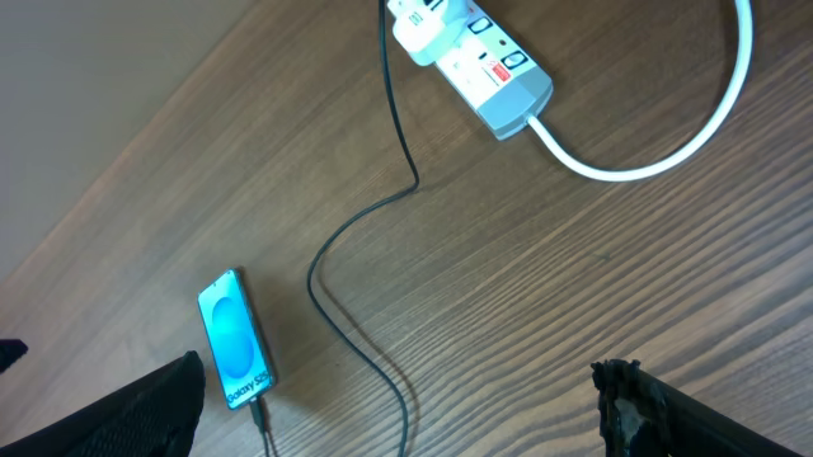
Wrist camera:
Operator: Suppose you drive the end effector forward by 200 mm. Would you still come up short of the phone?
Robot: yep
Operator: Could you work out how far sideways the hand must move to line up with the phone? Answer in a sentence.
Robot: Seen from the wrist camera, the phone is offset from the fingertips by 187 mm left.
